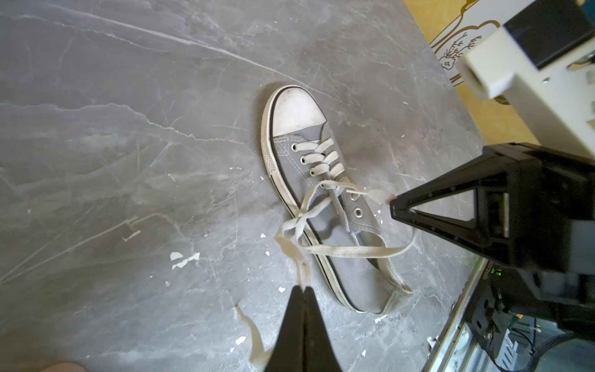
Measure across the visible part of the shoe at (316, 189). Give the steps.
Actual size ≈ 24.0 cm
Edge pixels: (265, 106), (392, 312)
Size in pixels = √((392 − 265)² + (312 − 106)²) = 242 px
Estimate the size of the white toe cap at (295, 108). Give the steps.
Actual size ≈ 5.4 cm
Edge pixels: (272, 115), (316, 102)
Size in pixels = √((316 − 272)² + (115 − 102)²) = 46 px
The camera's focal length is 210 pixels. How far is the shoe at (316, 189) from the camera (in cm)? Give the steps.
Depth = focal length × actual size ÷ size in pixels = 210 × 24.0 ÷ 242 = 20.8 cm
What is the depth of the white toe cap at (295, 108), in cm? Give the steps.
Depth = focal length × actual size ÷ size in pixels = 210 × 5.4 ÷ 46 = 24.7 cm
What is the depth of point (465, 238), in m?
0.15
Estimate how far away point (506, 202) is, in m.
0.13
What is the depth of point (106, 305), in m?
0.17
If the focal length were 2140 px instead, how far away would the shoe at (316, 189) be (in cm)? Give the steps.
Depth = focal length × actual size ÷ size in pixels = 2140 × 24.0 ÷ 242 = 212.2 cm
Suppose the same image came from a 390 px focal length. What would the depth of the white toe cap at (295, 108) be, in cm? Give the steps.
Depth = focal length × actual size ÷ size in pixels = 390 × 5.4 ÷ 46 = 45.8 cm
